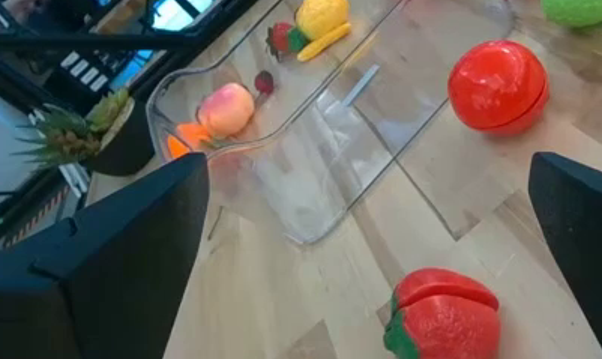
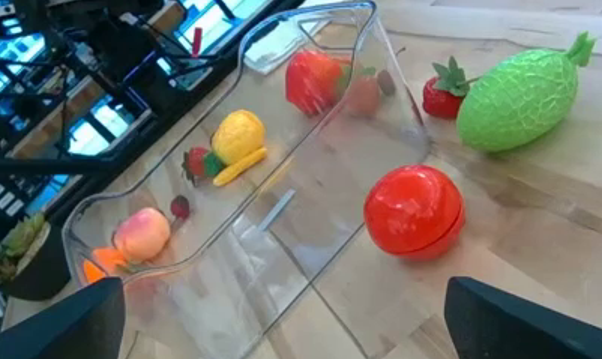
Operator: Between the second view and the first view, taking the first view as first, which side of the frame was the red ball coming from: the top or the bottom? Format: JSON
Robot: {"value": "the top"}
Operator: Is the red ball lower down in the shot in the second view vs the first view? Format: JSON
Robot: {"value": "yes"}
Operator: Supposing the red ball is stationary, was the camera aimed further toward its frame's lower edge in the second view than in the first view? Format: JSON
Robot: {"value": "no"}
